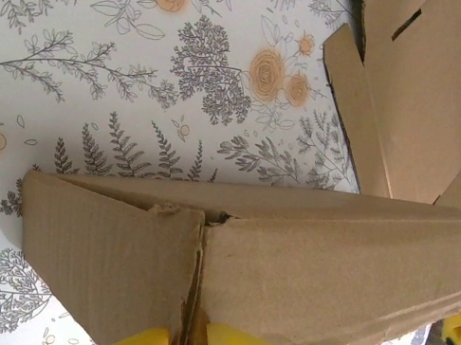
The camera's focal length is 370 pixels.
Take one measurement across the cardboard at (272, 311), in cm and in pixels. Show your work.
Physical size: about 18.4 cm
Edge pixels: (58, 298), (430, 322)
Apparent size = sqrt((430 - 58)^2 + (322 - 298)^2) = 373 px
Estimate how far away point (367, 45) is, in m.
0.35
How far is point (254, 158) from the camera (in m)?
0.31
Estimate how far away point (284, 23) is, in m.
0.30
